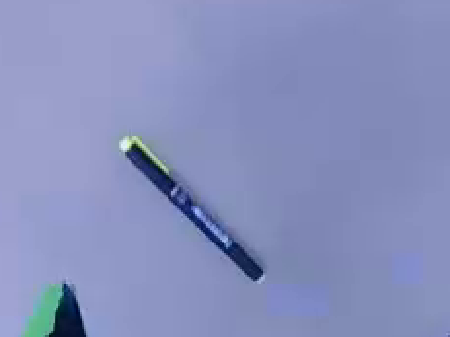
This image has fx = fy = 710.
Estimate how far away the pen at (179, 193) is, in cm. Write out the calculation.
Actual size ≈ 13.4 cm
Opposite edges: (124, 138), (263, 277)
Size in pixels = √((263 − 124)² + (277 − 138)²) = 197 px
Depth = focal length × actual size ÷ size in pixels = 710 × 13.4 ÷ 197 = 48.3 cm
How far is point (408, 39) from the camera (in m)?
0.43
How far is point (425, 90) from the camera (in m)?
0.43
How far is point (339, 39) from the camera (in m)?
0.43
